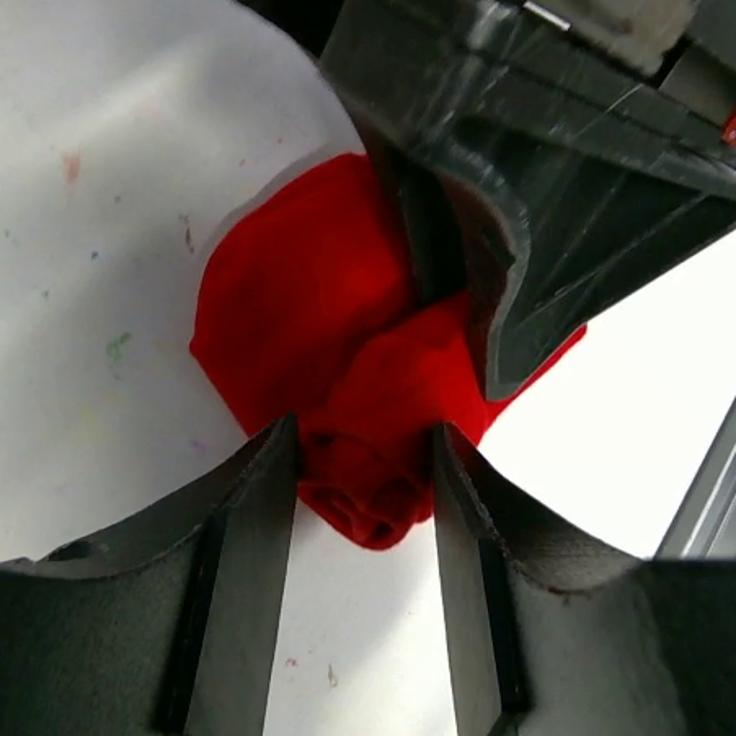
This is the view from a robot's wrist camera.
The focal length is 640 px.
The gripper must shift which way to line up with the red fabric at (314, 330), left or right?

left

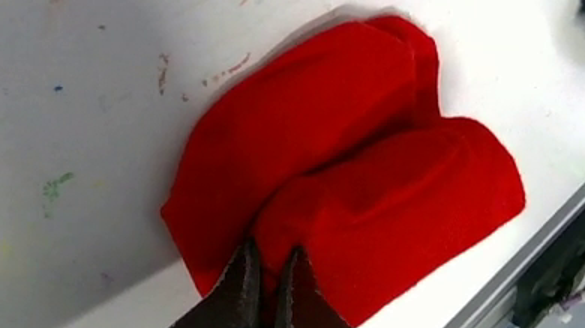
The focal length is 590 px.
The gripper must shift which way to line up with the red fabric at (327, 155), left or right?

right

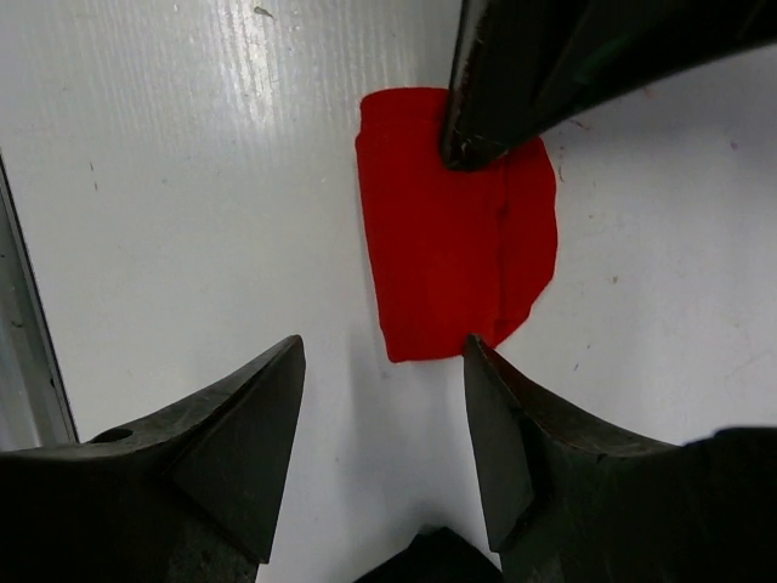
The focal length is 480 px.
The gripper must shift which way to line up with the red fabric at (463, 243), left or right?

right

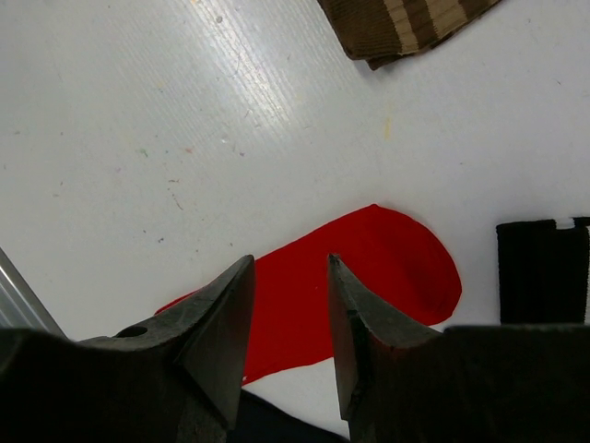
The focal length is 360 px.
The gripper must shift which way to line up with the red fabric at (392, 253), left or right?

right

